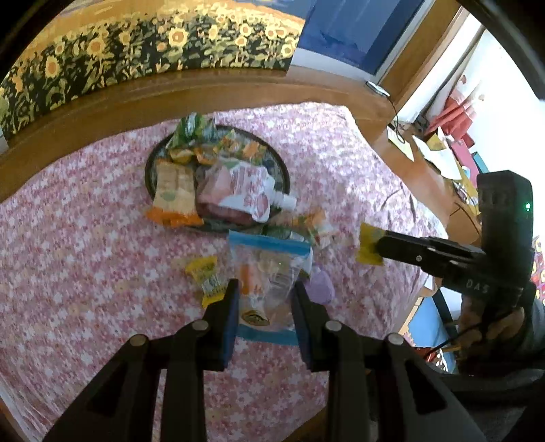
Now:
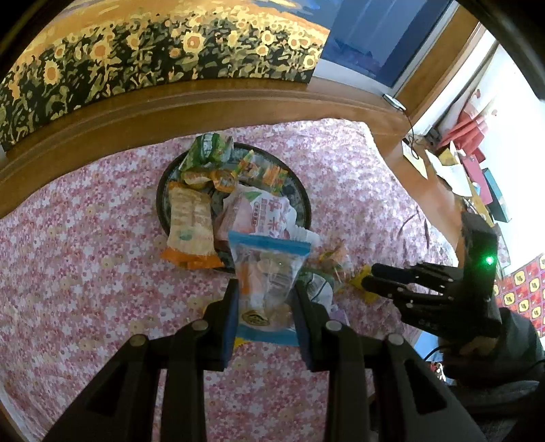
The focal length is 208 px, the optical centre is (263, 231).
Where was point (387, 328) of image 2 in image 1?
[375, 292]
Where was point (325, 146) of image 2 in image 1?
[306, 127]
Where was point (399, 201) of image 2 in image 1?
[382, 177]
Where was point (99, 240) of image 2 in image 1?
[92, 212]
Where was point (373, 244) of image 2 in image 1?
[355, 213]
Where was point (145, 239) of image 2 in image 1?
[134, 208]
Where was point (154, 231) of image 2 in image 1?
[143, 201]
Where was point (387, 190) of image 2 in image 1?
[370, 167]
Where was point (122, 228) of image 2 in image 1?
[113, 201]
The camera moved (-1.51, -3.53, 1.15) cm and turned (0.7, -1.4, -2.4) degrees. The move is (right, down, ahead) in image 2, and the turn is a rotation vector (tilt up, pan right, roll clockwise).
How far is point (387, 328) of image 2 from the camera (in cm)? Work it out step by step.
Match in image 1: (375, 292)
Lens distortion: too large to triangulate
Depth by eye ≈ 20.1 cm
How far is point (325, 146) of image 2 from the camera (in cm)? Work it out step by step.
Match in image 1: (306, 127)
Lens distortion: too large to triangulate
Depth by eye ≈ 33.7 cm
